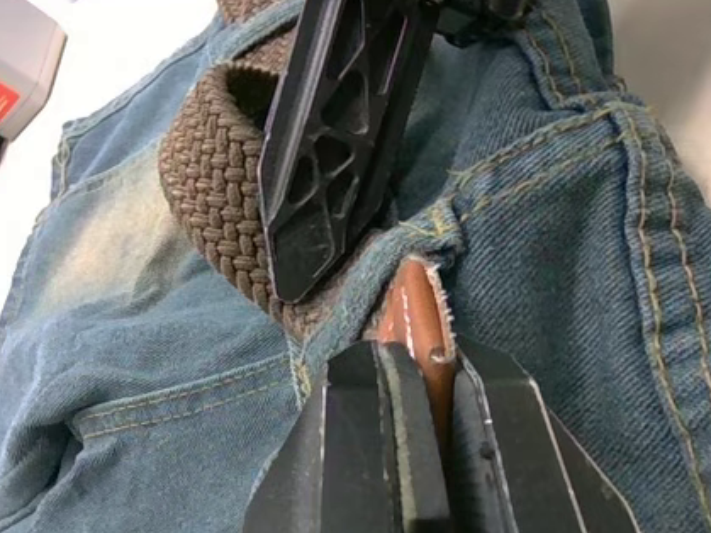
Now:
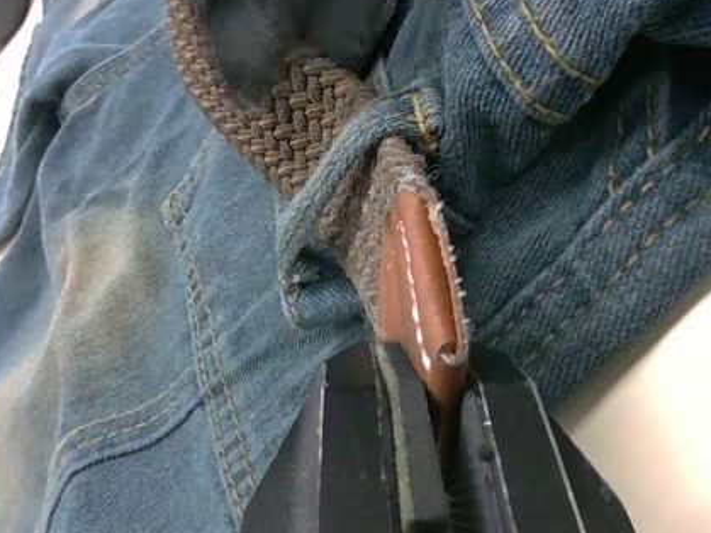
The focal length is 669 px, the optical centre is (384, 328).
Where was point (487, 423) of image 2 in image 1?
on the gripper
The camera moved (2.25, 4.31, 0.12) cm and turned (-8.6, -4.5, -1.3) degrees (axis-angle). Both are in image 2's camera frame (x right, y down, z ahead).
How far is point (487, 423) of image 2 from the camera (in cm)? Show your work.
Same point in image 1: it moves with the camera, so can't triangulate
Depth ≈ 7.2 cm
